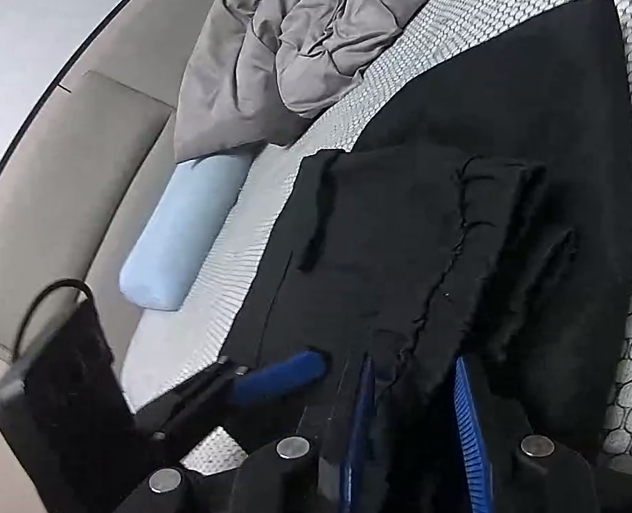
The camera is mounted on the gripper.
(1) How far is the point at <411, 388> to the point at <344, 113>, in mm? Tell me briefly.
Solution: My estimate is 507mm.
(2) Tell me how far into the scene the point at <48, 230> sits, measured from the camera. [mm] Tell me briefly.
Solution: Somewhere near 1267mm.
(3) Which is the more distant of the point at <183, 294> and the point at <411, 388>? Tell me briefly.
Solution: the point at <183, 294>
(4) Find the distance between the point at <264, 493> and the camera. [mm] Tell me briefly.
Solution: I'd say 68mm.
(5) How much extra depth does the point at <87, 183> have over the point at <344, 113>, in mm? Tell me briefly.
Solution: About 762mm further away.
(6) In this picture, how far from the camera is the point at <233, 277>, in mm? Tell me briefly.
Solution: It's 643mm away.
